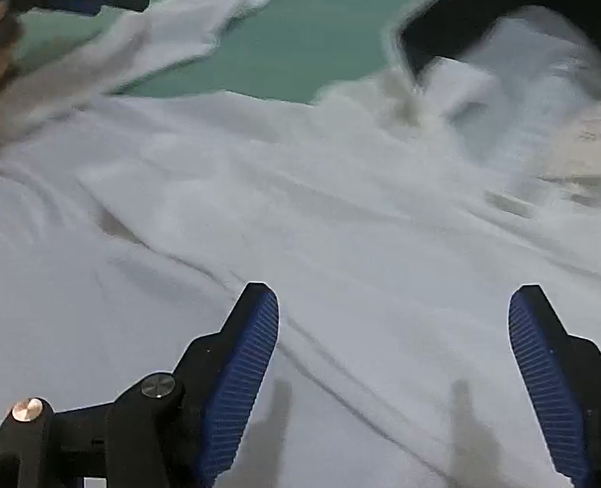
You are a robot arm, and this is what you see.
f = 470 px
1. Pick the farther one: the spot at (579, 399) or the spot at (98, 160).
the spot at (98, 160)
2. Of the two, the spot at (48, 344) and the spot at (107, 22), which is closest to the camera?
the spot at (48, 344)
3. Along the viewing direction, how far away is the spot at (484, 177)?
23.2 centimetres
